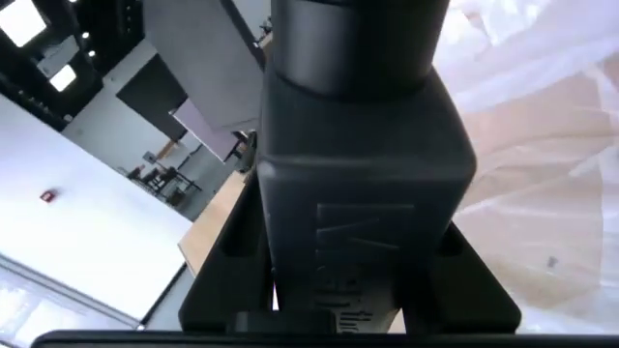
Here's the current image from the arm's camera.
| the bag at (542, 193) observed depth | 23 cm |
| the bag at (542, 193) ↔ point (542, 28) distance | 12 cm |
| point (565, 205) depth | 22 cm |
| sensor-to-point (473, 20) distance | 22 cm |
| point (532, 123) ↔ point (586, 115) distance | 3 cm |
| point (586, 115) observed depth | 23 cm |
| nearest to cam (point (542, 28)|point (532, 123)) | point (542, 28) |
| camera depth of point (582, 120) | 23 cm |
